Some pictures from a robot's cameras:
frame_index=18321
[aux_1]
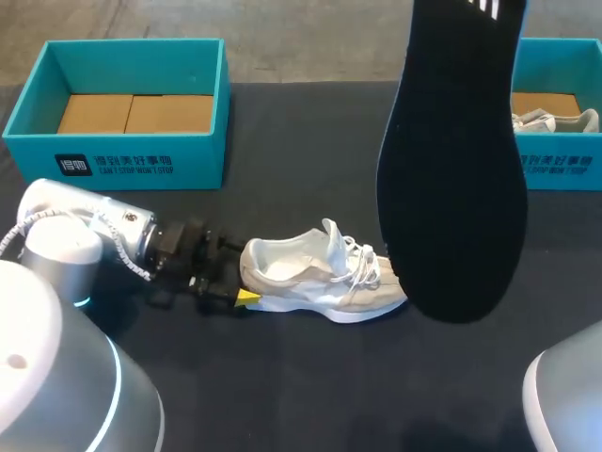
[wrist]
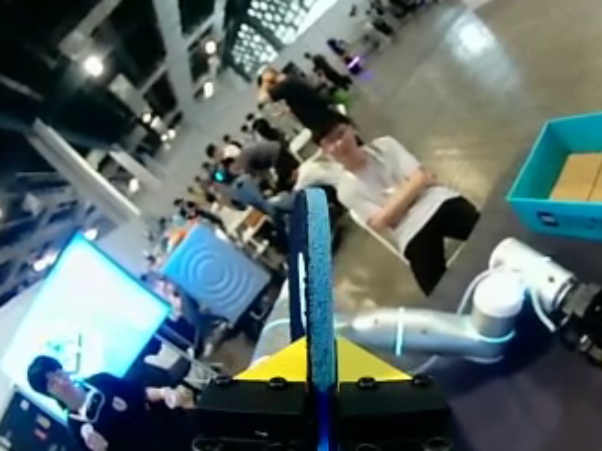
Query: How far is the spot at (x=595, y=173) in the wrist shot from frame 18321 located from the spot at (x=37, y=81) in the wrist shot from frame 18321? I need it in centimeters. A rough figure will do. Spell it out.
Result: Six hundred fifty-two centimetres.
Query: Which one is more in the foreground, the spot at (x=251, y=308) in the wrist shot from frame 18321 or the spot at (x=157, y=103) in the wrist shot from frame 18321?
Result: The spot at (x=251, y=308) in the wrist shot from frame 18321.
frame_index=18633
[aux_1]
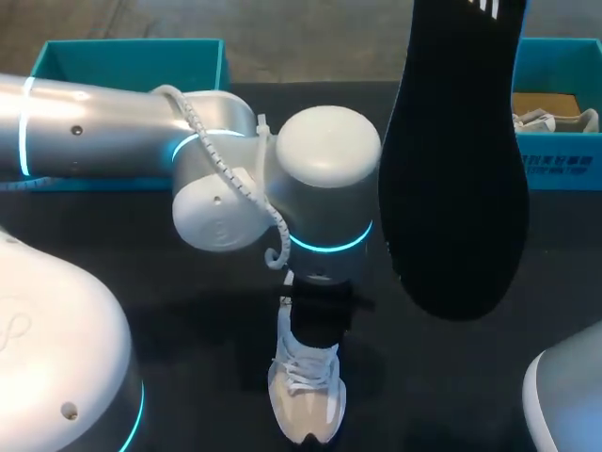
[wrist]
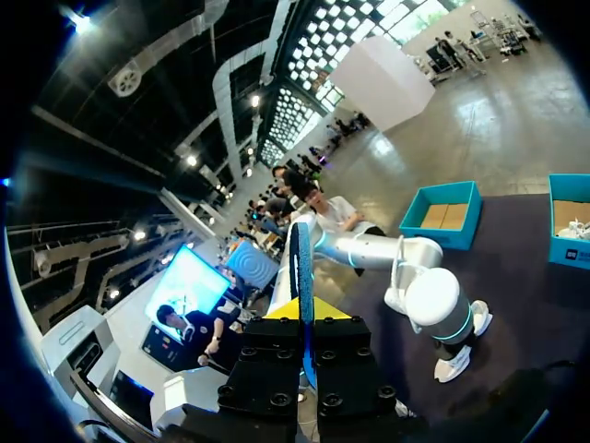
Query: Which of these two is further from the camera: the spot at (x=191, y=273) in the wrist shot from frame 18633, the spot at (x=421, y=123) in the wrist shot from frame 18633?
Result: The spot at (x=421, y=123) in the wrist shot from frame 18633.
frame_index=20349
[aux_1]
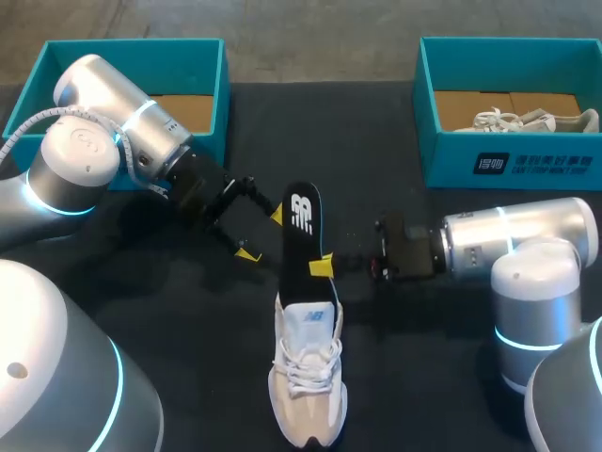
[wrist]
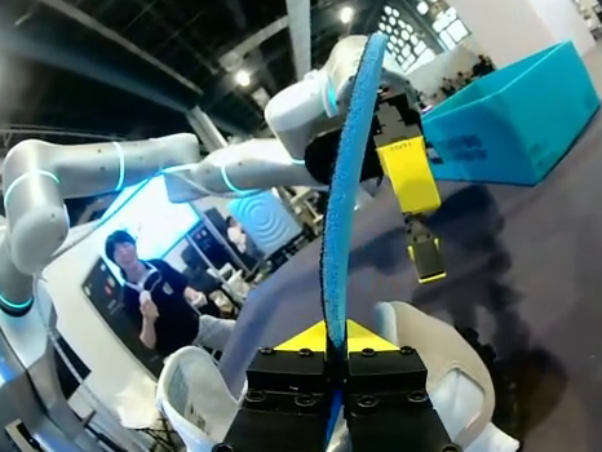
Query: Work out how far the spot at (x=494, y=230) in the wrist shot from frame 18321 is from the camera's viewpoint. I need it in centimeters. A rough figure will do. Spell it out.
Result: One hundred six centimetres.
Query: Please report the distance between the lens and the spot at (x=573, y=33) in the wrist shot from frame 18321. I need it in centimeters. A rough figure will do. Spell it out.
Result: Two hundred sixty-one centimetres.
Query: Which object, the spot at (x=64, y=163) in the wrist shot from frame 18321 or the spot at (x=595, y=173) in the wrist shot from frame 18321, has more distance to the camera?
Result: The spot at (x=64, y=163) in the wrist shot from frame 18321.
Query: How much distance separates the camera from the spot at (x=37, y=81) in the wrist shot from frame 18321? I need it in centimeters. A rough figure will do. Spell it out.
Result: Four hundred sixty-four centimetres.
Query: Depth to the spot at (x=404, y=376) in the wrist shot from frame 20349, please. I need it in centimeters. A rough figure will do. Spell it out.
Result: Seven centimetres.
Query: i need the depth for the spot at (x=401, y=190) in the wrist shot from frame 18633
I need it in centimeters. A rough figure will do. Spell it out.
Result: Two hundred eighty-nine centimetres.
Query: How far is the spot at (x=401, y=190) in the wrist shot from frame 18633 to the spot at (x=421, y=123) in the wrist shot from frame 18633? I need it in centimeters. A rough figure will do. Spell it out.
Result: Two hundred sixty-one centimetres.
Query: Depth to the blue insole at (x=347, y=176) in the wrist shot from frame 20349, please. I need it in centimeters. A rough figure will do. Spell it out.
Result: Eight centimetres.
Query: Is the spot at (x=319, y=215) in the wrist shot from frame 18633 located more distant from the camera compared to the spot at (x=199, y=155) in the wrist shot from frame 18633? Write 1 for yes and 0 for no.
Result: 0
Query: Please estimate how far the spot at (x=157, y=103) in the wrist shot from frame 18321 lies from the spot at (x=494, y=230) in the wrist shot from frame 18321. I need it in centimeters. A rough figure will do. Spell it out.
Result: Seven hundred fifty-six centimetres.
